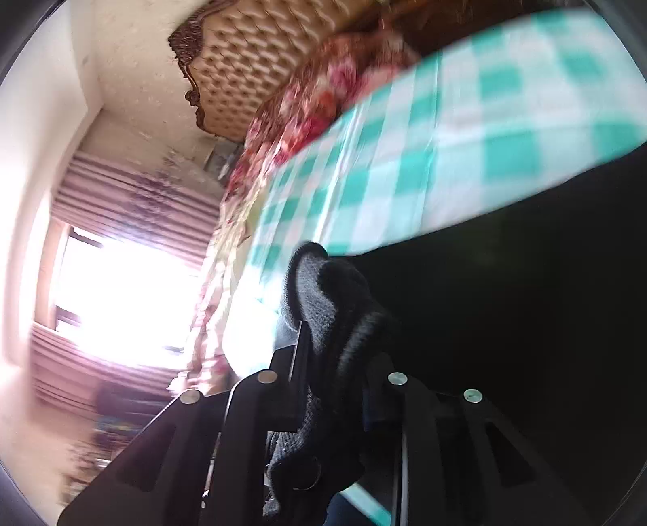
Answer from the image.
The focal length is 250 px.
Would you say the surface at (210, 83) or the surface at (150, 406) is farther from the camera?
Probably the surface at (150, 406).
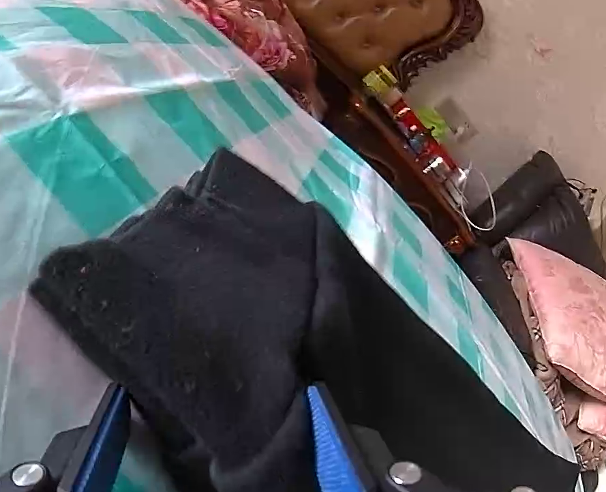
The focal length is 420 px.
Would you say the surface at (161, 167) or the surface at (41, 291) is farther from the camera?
Probably the surface at (161, 167).
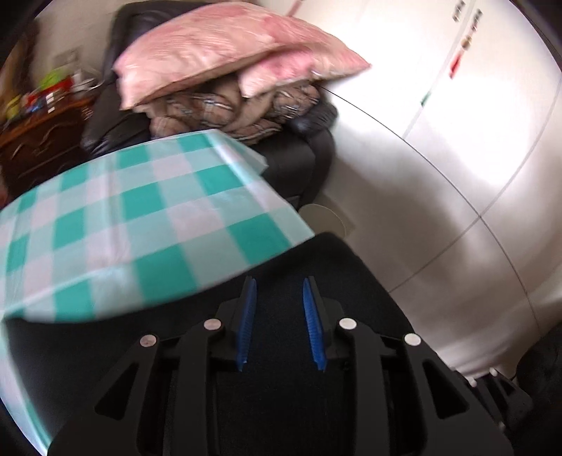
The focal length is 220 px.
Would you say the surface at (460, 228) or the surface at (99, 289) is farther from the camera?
Probably the surface at (460, 228).
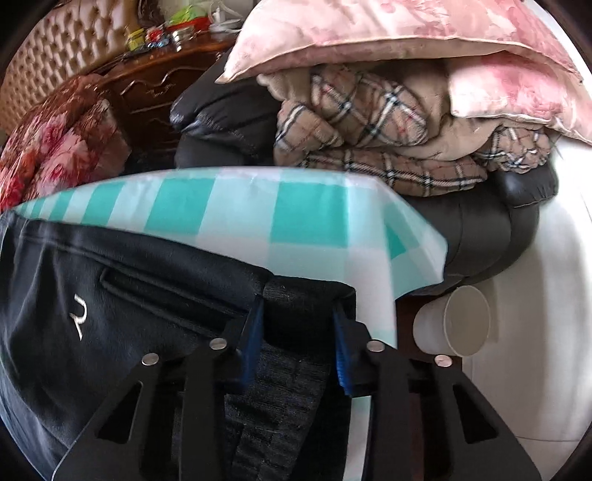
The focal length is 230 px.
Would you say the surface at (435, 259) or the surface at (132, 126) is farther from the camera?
Probably the surface at (132, 126).
